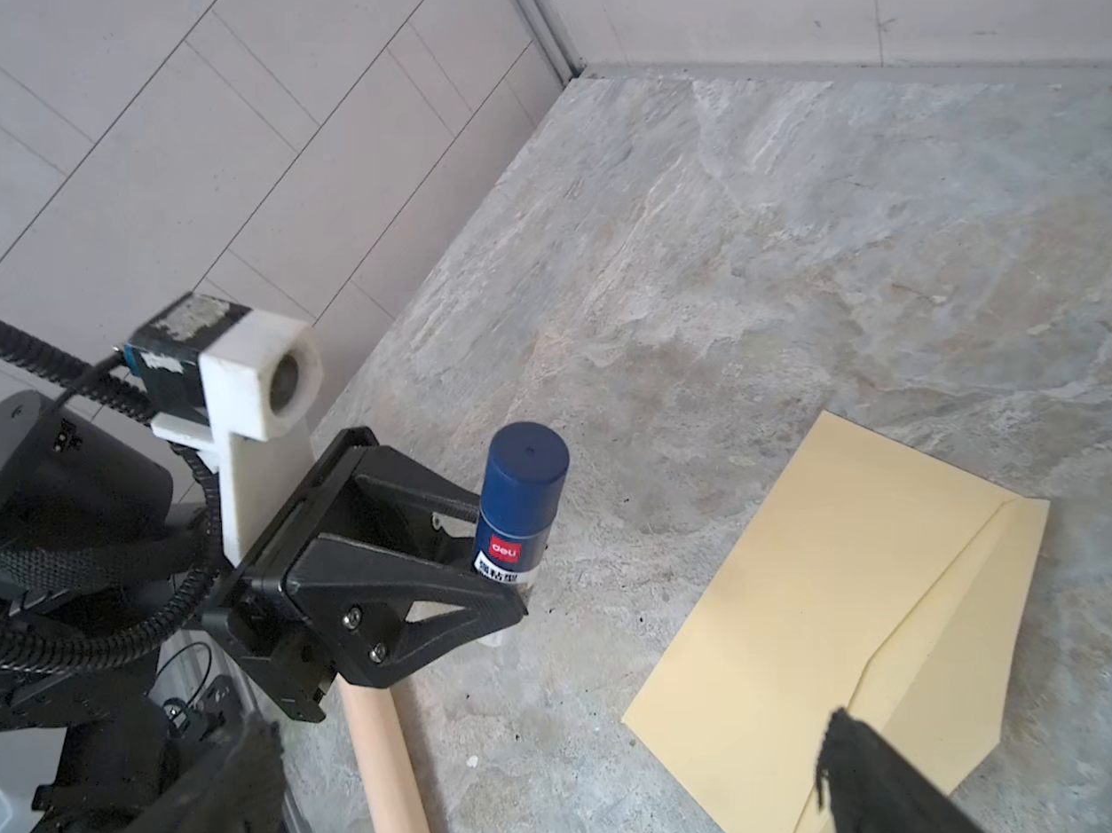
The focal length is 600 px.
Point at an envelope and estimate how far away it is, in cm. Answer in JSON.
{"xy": [859, 608], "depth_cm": 32.2}
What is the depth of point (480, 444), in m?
0.537
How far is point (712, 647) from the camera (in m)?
0.353
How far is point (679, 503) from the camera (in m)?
0.407
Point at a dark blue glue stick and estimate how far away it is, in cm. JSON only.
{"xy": [528, 449], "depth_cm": 18.2}
